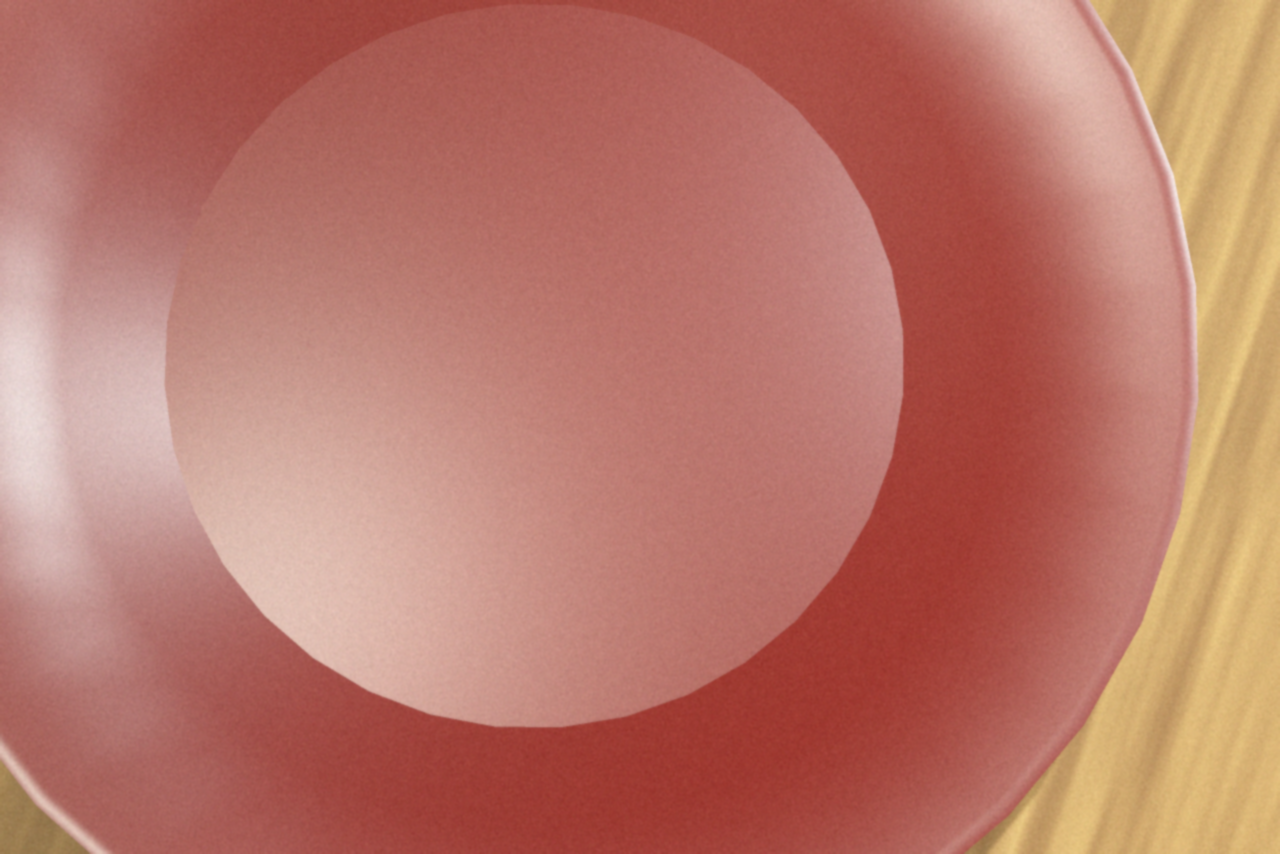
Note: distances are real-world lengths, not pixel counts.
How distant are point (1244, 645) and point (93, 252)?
20.6cm

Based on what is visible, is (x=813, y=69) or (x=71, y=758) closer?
(x=71, y=758)

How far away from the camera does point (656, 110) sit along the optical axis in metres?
0.54

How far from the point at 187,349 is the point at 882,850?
0.476 ft

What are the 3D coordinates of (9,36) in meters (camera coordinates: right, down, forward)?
(-0.106, -0.066, 0.527)

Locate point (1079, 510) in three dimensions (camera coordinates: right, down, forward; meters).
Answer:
(0.072, 0.014, 0.516)

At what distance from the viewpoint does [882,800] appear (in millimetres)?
507

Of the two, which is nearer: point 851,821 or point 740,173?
point 851,821

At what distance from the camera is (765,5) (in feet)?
1.78

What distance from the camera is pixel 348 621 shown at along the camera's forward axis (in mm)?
526

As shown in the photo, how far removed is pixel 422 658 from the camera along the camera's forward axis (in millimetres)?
525

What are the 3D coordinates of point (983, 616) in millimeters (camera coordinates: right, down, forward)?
(57, 31, 516)

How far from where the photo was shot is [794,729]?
0.52 meters

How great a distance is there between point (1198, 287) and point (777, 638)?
0.10 m

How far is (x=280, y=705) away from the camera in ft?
1.70

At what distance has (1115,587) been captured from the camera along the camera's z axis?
0.51 m

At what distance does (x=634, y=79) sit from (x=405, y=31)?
4.1cm

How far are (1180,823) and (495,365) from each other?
139 millimetres

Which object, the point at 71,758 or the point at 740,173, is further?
the point at 740,173

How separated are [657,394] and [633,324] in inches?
0.51

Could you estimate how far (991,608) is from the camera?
51.6cm
